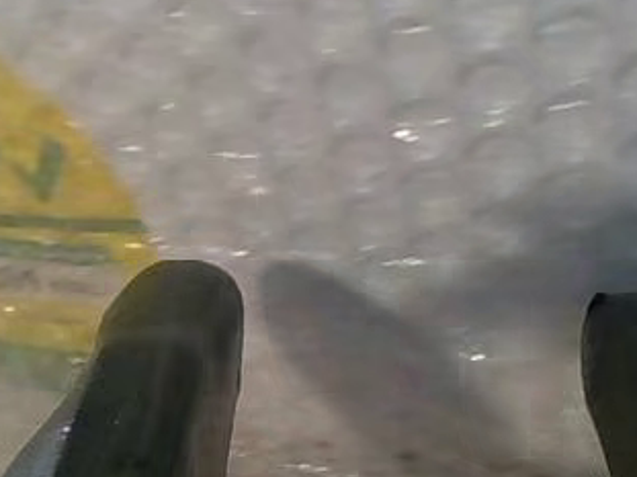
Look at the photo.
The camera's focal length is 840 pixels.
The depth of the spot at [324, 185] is 107mm.
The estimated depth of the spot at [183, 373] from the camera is 79mm.
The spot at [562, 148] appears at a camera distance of 93mm.
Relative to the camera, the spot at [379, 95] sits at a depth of 97mm.
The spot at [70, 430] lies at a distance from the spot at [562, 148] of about 59mm.
